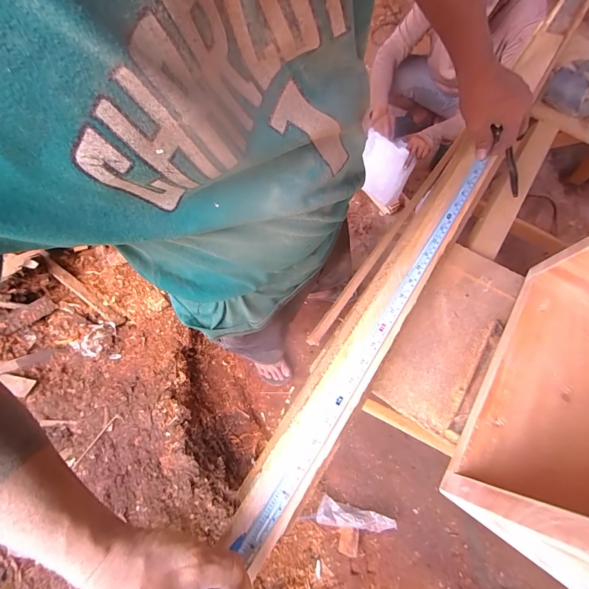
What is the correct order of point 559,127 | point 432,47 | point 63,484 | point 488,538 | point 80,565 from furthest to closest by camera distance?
point 432,47
point 488,538
point 559,127
point 63,484
point 80,565

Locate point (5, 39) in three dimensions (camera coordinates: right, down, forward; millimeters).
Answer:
(-109, -96, 115)

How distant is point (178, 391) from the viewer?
963 millimetres

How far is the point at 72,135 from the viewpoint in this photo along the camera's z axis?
0.484ft

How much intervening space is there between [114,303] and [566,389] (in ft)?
3.89

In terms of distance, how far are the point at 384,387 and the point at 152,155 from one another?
0.35 metres

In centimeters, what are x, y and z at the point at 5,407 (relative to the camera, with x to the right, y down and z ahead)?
(-23.8, 9.3, 25.6)

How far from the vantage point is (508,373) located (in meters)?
0.38

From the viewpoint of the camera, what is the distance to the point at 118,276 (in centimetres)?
115.7

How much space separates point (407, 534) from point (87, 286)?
1.36m

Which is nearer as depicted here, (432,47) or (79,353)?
(79,353)

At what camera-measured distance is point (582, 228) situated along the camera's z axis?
1.52 m

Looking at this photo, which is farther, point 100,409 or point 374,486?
point 374,486

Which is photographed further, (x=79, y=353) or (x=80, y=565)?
(x=79, y=353)

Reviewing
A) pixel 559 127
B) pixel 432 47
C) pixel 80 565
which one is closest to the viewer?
pixel 80 565

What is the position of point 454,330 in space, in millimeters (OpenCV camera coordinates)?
(217, 48, 428)

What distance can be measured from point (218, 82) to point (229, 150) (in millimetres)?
36

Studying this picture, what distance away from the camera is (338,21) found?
0.19 meters

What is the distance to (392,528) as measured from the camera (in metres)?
0.99

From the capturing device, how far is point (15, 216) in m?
0.17

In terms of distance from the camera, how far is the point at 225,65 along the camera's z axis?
17.6 centimetres

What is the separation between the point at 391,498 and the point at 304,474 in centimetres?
93.1

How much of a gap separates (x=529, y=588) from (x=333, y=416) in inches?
45.62
